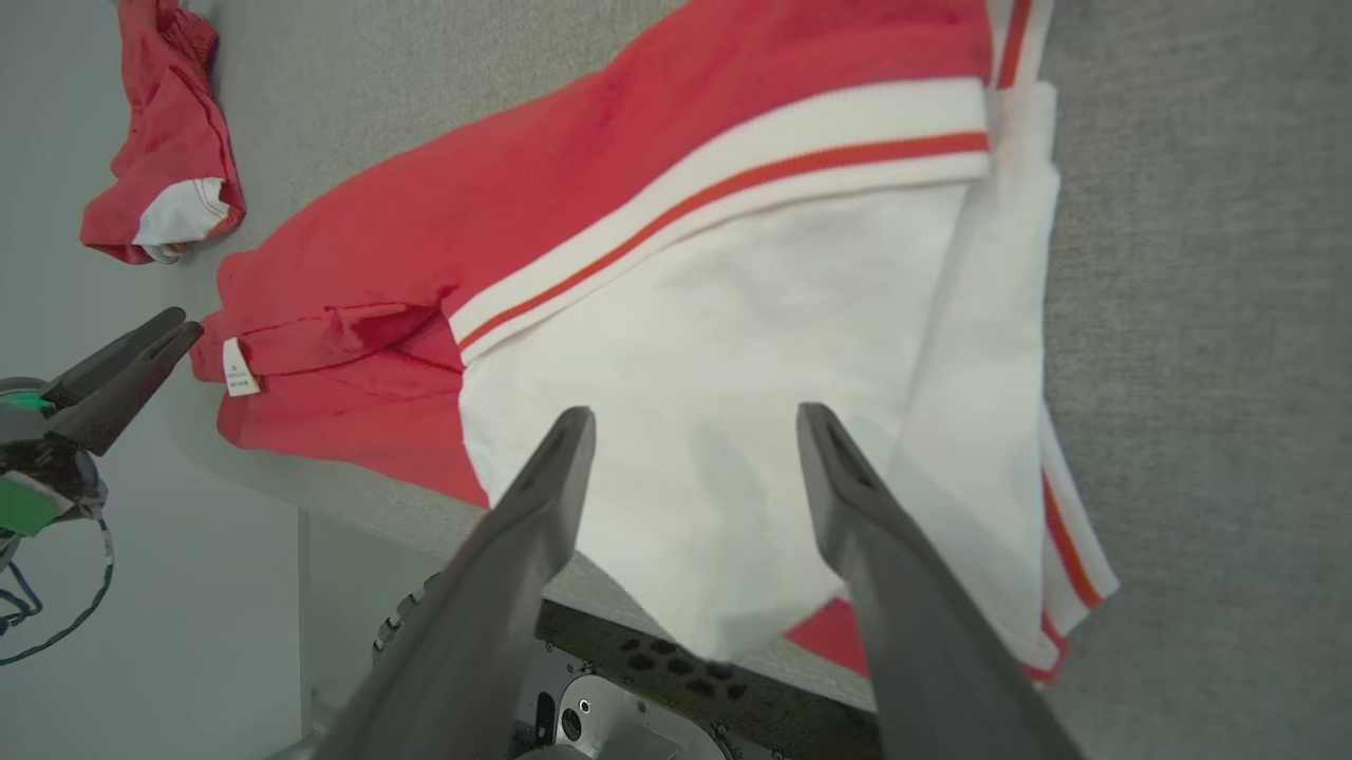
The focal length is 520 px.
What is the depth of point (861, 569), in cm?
7.6
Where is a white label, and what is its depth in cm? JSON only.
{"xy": [241, 386], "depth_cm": 28.2}
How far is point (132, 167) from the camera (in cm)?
35.5
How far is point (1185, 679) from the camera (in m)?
0.106
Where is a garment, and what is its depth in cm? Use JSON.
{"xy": [171, 204], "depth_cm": 33.5}
